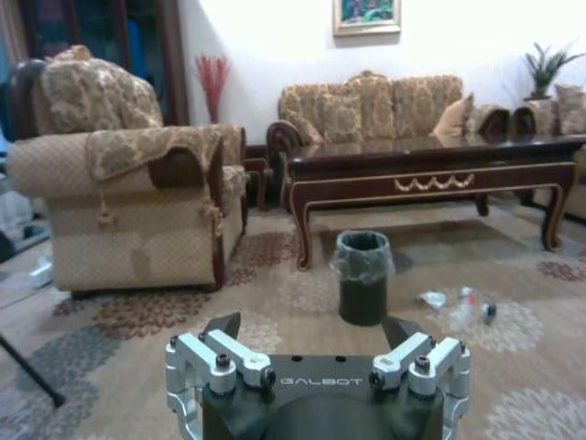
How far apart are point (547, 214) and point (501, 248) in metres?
0.278

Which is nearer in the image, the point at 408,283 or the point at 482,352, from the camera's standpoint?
the point at 482,352

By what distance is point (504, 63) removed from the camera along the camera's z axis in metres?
3.447

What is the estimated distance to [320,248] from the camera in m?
2.036

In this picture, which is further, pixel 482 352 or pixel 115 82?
pixel 115 82

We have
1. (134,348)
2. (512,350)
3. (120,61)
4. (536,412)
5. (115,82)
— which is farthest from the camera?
(120,61)

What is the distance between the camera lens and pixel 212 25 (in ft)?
11.087

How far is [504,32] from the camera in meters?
3.392

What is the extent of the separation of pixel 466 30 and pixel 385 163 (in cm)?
265.6

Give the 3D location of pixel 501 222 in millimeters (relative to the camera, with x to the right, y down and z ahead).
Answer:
(1554, 18, 2242)

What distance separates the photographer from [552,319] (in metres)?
1.212

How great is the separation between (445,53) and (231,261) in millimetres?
3102

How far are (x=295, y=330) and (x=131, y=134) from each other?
40.01 inches

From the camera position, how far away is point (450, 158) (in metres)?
1.645

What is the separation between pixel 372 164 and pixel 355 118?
1603 mm

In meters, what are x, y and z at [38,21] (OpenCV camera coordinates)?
(-2.734, -1.557, 3.110)

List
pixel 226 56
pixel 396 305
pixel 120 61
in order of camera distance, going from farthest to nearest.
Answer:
pixel 226 56
pixel 120 61
pixel 396 305

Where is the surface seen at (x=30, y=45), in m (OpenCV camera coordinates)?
(-2.830, -1.373, 3.117)

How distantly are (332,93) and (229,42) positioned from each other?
50.66 inches

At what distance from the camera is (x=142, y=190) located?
4.646ft

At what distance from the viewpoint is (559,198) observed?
5.537 ft

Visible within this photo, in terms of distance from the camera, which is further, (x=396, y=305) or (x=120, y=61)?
(x=120, y=61)

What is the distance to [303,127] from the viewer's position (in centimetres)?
281.7
